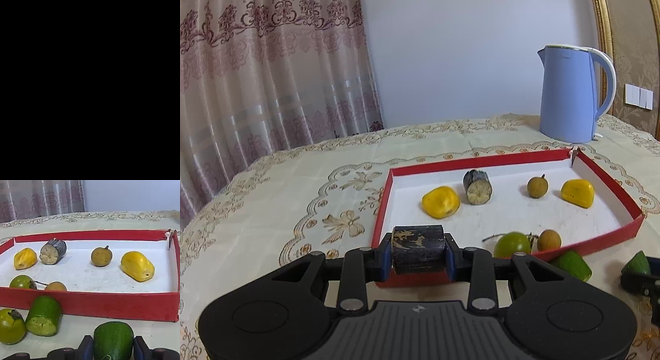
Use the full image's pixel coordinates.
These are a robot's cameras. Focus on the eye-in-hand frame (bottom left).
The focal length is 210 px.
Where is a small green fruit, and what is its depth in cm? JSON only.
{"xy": [21, 281], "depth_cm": 23.1}
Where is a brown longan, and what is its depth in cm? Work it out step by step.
Location: (101, 256)
Endpoints: (90, 258), (112, 255)
Size in the image = √((112 - 90)² + (258 - 255)²) = 22 px
Physical size ≈ 3.3 cm
Distance from the camera = focal length × physical size / size in the image = 210 × 3.3 / 22 = 31.5 cm
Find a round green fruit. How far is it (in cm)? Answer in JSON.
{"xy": [8, 326], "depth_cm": 17.5}
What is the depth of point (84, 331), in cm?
20.2
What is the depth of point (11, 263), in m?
0.356
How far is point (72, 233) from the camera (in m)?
0.376
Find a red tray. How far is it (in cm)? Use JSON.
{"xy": [119, 304], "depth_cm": 20.1}
